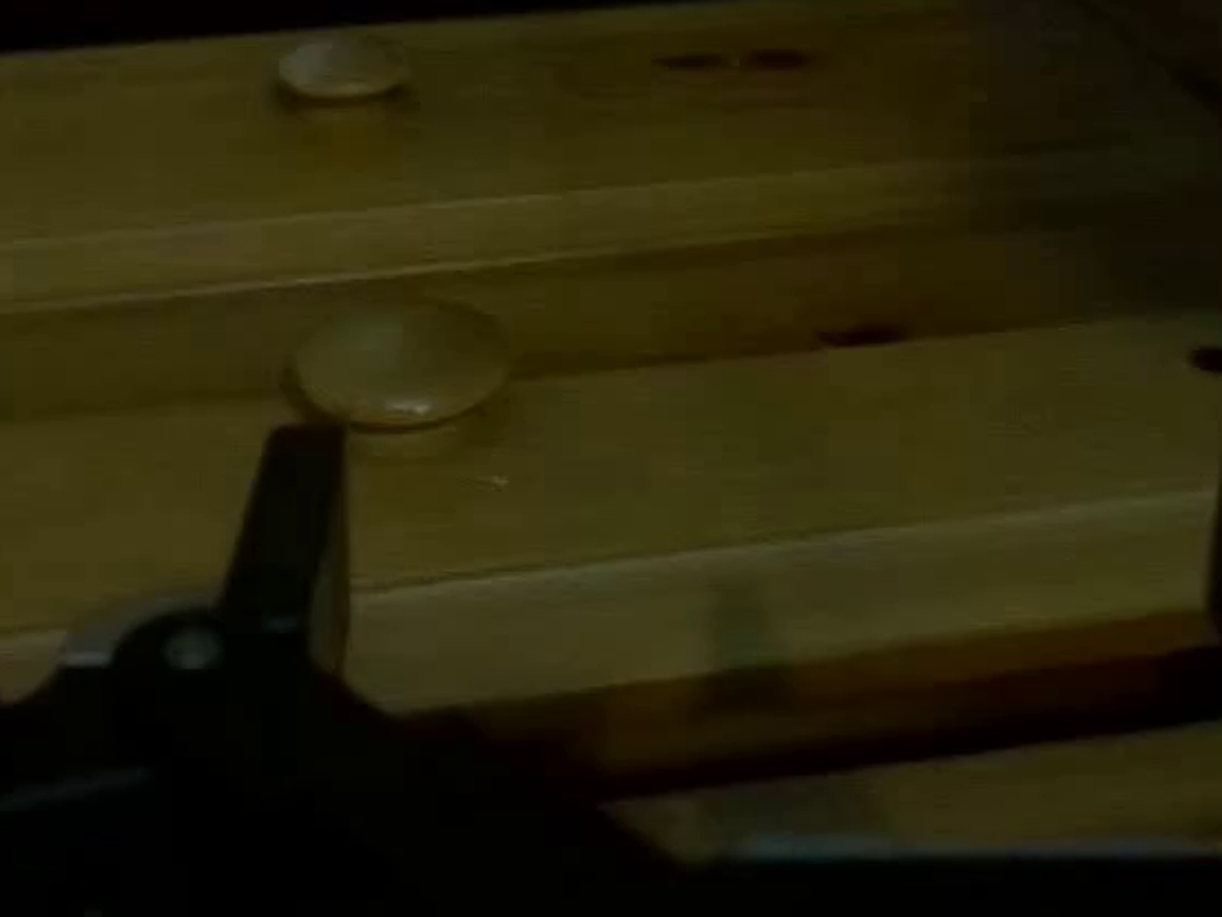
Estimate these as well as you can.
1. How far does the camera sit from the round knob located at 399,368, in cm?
Somewhere near 33.3 centimetres.
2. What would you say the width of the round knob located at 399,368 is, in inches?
Close to 1.8 inches.
